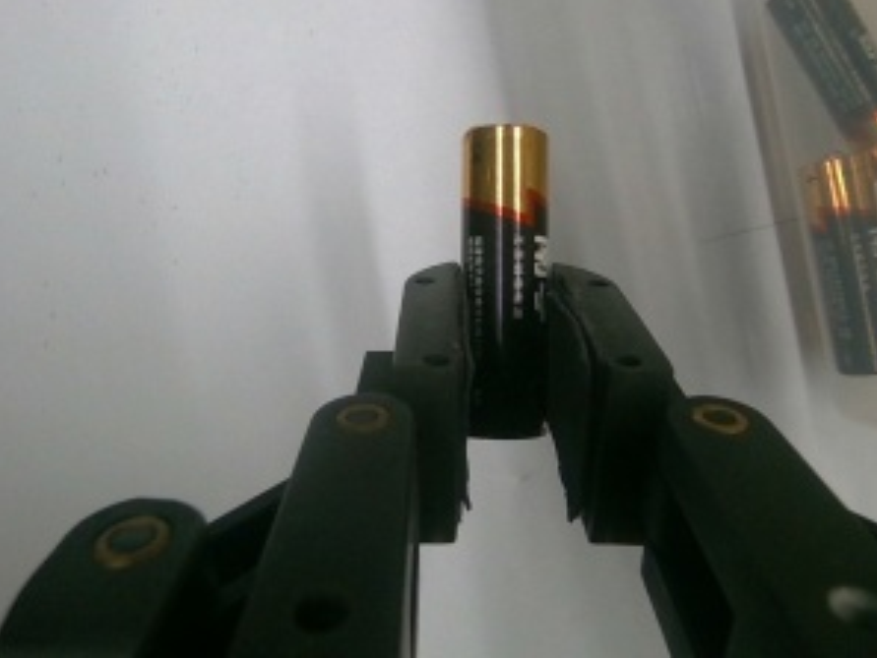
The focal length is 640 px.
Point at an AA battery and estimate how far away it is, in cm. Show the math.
Location: (503, 149)
Endpoints: (506, 125), (506, 438)
Apparent span = 438 - 125 = 313 px
True span ≈ 4.5 cm
Depth = focal length * true span / apparent span = 640 * 4.5 / 313 = 9.2 cm
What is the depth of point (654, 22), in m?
0.175
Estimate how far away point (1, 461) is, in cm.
15.9
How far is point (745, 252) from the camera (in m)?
0.177
